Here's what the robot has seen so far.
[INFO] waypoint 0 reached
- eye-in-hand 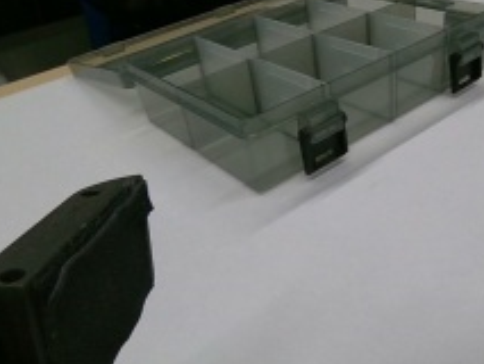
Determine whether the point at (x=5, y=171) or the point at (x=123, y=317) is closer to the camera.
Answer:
The point at (x=123, y=317)
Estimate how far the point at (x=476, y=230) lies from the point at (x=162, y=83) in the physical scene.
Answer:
180 millimeters
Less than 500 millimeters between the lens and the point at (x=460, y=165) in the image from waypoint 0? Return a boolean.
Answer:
True
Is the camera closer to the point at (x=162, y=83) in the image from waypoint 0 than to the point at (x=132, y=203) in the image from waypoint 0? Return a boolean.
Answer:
False
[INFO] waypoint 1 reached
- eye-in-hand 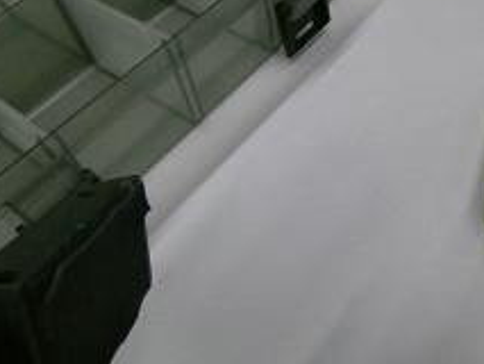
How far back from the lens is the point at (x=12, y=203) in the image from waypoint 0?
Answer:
274 millimeters
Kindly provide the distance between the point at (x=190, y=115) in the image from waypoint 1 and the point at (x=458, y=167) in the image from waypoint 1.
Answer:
100 millimeters
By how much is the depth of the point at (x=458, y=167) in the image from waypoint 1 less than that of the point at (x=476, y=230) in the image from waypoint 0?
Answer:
26 millimeters
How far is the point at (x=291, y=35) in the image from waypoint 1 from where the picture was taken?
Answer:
198 millimeters
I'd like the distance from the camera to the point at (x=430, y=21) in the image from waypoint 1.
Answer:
210 millimeters
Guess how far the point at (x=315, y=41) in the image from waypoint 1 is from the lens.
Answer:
214 millimeters
